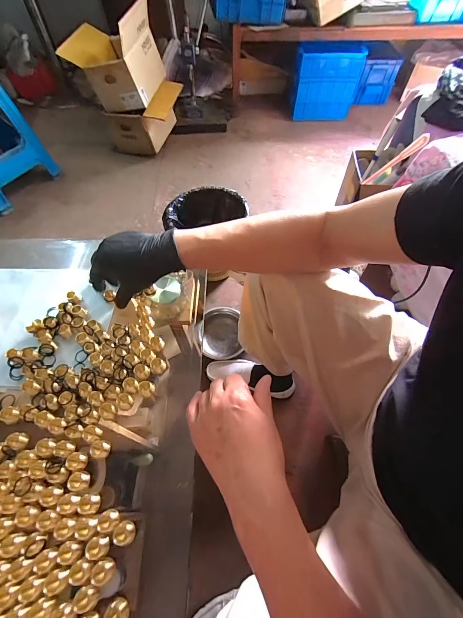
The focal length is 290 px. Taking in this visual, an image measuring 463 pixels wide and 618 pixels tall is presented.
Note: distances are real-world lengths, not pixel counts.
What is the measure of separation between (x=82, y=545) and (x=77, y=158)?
5.863 feet

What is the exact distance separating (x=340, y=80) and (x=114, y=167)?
1.373 metres

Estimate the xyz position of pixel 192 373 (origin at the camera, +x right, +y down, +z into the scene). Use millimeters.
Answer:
(-126, 210, 927)

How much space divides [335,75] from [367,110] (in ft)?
1.129

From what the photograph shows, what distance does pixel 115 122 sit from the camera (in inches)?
56.40

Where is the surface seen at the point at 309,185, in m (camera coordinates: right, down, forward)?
(0.394, -0.615, 1.449)

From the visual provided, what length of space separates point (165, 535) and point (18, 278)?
0.654 metres

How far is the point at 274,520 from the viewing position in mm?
238

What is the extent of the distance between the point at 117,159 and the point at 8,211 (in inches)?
24.11

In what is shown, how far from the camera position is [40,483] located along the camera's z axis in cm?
32.5

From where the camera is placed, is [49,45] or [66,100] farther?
[66,100]

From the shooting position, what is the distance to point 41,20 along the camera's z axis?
5.928 feet

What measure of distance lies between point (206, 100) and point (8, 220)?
1.320m

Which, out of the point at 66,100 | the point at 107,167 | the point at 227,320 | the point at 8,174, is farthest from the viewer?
the point at 66,100

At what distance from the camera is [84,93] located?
1.905m

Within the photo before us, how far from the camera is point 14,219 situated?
4.330 ft

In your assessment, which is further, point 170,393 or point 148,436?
point 170,393

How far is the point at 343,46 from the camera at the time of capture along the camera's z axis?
1.527 meters

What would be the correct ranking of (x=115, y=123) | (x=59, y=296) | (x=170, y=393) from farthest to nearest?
(x=115, y=123) > (x=170, y=393) > (x=59, y=296)

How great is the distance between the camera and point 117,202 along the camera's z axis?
4.512 feet

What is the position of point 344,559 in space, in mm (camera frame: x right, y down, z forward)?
(140, 310, 348)

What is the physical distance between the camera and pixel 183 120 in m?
1.654

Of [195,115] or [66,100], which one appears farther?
[66,100]
